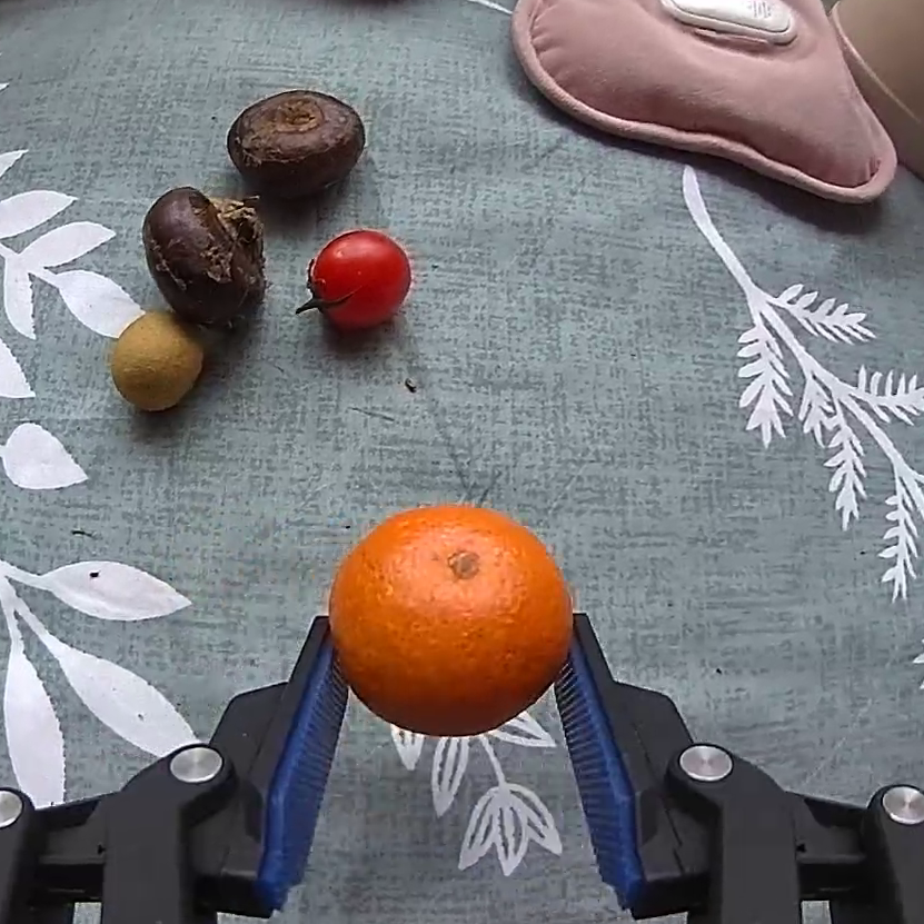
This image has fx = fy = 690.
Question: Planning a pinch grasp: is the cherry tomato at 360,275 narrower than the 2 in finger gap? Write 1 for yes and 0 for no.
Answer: 1

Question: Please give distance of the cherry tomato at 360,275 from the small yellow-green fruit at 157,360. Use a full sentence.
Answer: The estimated distance from the small yellow-green fruit at 157,360 to the cherry tomato at 360,275 is 2.3 in.

